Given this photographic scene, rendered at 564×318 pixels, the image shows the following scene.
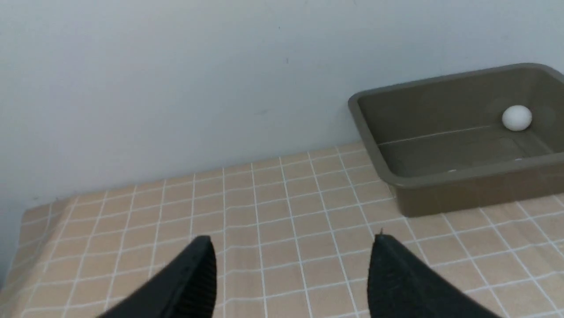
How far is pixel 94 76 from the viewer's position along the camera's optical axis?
559 mm

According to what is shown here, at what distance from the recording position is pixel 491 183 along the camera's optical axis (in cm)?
47.1

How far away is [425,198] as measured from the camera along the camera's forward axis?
48.4 centimetres

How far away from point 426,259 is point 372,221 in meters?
0.084

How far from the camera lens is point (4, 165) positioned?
2.058 ft

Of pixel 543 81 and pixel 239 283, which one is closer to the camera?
pixel 239 283

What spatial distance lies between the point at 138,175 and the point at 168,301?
2.071 feet

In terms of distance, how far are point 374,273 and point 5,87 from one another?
61.8 cm

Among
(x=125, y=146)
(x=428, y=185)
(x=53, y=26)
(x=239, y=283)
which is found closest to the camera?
(x=428, y=185)

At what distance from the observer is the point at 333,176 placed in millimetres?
611

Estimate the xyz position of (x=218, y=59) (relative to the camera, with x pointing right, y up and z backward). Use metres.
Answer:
(-0.093, 0.148, -0.565)

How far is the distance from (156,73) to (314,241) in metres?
0.322

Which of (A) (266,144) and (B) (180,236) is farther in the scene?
(A) (266,144)

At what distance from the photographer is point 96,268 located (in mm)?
525

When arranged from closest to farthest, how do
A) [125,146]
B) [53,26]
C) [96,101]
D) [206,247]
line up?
[206,247] < [53,26] < [96,101] < [125,146]

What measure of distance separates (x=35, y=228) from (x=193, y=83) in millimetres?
346

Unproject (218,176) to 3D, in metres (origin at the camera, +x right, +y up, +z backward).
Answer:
(-0.108, -0.020, -0.652)

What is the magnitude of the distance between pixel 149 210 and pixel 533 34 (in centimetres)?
63.9

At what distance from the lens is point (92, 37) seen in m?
0.527

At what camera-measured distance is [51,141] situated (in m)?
0.613

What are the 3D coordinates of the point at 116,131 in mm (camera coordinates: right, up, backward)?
(-258, 50, -615)

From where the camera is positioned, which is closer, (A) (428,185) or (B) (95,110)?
(A) (428,185)

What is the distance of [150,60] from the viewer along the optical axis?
555mm
